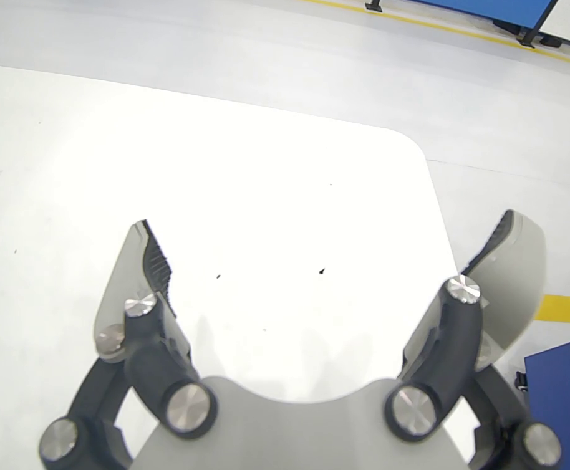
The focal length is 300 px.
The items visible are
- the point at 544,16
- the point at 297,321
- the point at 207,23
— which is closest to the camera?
the point at 297,321

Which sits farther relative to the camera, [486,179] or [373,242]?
[486,179]

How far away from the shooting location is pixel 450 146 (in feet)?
4.559

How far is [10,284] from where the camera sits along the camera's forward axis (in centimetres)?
24.9

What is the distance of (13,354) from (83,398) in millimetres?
205

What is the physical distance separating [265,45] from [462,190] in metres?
1.409

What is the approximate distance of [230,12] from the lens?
6.340ft

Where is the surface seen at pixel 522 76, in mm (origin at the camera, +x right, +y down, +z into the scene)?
(1750, -1159, 1913)

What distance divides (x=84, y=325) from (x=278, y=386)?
15.2cm

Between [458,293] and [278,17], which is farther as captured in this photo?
[278,17]

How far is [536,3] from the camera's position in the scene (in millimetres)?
2010

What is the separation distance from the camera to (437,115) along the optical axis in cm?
152.0

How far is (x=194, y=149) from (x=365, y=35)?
2.173 metres

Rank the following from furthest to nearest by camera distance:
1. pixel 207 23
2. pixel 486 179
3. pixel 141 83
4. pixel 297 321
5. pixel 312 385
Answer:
1. pixel 207 23
2. pixel 141 83
3. pixel 486 179
4. pixel 297 321
5. pixel 312 385

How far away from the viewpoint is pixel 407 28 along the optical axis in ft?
6.885

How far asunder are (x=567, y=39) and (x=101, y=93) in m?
3.642

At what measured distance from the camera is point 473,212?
118.2 centimetres

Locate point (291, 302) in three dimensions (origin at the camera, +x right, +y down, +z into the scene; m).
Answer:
(0.003, 0.058, 0.263)

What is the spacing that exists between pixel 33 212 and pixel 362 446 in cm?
34.4

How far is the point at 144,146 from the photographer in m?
0.346

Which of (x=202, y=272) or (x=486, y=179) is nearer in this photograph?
(x=202, y=272)

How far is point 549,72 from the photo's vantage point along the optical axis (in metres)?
2.026

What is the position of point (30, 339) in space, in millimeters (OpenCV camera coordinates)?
(-185, 76, 230)
